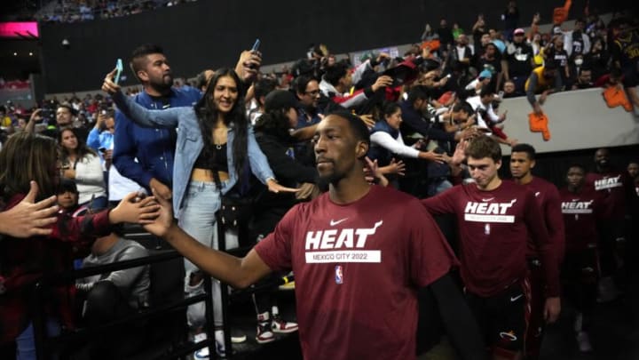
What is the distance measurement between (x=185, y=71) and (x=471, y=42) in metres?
12.7

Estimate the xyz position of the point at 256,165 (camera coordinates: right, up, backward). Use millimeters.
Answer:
(-431, 98, -3764)

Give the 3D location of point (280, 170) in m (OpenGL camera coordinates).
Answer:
(-0.29, 0.07, -4.16)

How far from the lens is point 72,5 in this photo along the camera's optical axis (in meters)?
26.7

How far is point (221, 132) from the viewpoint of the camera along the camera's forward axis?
375 cm

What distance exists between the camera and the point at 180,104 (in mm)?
4105

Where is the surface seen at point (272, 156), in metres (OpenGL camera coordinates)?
(-0.36, 0.18, -4.20)

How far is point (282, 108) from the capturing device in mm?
4266

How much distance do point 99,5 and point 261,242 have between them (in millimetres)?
26759

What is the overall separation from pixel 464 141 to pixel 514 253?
1201 millimetres

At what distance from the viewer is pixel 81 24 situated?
25328 millimetres

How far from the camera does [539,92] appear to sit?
11219 mm

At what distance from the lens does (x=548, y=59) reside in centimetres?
1215

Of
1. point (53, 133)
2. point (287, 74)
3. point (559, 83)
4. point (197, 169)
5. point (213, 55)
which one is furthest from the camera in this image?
point (213, 55)

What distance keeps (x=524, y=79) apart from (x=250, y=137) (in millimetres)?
9433

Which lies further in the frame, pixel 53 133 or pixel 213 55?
pixel 213 55

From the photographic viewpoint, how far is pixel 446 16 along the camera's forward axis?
1816 centimetres

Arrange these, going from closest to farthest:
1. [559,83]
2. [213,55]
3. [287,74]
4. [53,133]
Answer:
1. [53,133]
2. [559,83]
3. [287,74]
4. [213,55]

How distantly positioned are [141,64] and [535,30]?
37.9ft

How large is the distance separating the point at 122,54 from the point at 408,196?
80.7 feet

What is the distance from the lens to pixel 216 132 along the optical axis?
3736 millimetres

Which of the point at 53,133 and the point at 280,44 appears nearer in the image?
the point at 53,133

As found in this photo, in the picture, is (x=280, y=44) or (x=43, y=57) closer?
(x=280, y=44)
